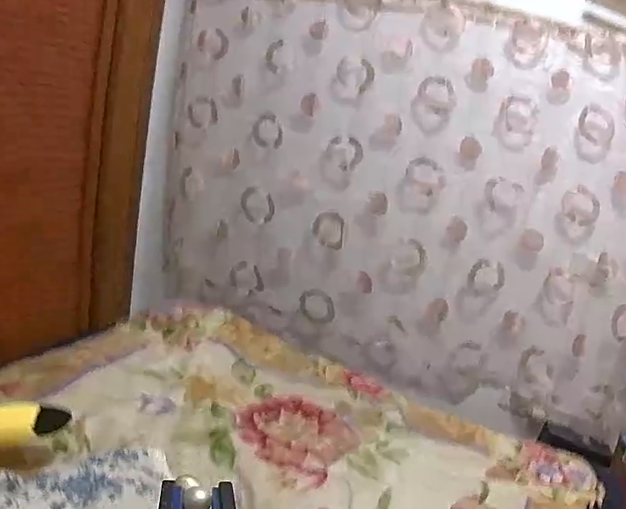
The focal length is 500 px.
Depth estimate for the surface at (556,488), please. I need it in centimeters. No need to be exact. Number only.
100
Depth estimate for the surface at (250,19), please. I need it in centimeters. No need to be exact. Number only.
199
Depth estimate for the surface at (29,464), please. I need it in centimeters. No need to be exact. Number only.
65
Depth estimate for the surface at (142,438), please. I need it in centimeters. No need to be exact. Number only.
85
